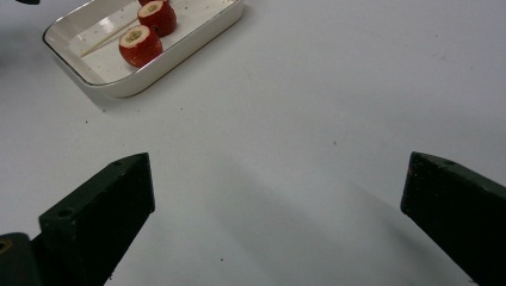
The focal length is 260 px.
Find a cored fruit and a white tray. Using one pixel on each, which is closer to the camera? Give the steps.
Cored fruit: at (141, 49), depth ≈ 18.4 cm
White tray: at (100, 72), depth ≈ 20.7 cm
Compare the depths: 18.4 < 20.7
Closer to the camera: cored fruit
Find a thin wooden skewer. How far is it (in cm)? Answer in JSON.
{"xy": [97, 44], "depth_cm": 23.3}
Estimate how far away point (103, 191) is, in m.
0.065
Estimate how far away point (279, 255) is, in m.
0.106
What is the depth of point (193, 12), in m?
0.231
